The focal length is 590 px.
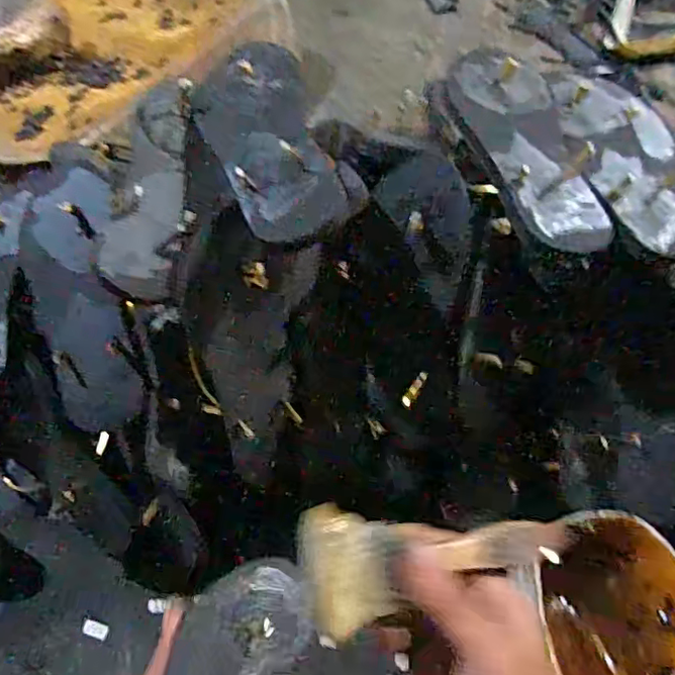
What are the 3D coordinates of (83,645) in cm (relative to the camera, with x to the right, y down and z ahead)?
(-24.6, 29.7, 52.9)

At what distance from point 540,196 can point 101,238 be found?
367mm

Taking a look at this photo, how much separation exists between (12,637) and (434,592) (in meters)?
0.47

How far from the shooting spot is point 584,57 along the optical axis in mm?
927

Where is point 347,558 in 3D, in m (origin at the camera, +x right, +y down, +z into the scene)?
(0.003, 0.110, 0.284)

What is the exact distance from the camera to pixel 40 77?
0.83 metres

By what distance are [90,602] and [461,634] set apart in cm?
42.3

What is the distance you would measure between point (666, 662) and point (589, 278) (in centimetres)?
33.0

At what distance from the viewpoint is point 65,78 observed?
836 mm

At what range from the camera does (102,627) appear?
1.762 feet

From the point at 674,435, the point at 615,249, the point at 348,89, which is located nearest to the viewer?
the point at 615,249

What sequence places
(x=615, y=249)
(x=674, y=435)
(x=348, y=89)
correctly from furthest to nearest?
(x=348, y=89)
(x=674, y=435)
(x=615, y=249)

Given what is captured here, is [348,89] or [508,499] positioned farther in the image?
[348,89]

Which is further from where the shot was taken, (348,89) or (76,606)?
(348,89)

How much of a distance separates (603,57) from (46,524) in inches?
39.00

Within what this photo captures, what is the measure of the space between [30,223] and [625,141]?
0.52 metres

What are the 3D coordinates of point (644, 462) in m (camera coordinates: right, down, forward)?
(0.269, 0.114, 0.540)

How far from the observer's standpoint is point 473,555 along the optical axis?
31.5cm

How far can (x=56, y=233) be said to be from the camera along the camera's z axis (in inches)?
20.06

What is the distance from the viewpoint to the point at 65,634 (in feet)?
1.75

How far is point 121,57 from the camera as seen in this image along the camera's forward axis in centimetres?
86.6

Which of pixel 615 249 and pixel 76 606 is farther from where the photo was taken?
pixel 76 606

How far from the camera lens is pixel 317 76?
2.783 feet
